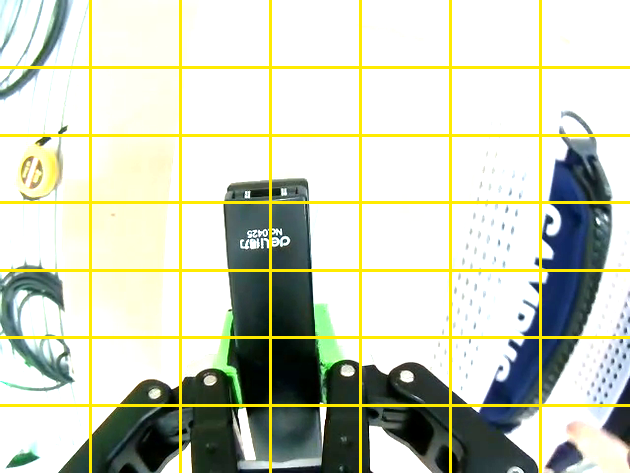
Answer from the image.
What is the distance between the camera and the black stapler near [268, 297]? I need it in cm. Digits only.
11.5
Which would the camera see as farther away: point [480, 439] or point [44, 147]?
point [44, 147]
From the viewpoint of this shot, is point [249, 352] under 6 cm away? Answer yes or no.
no
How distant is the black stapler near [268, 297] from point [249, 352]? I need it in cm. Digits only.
2.0
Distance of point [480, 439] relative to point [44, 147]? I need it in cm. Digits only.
47.3
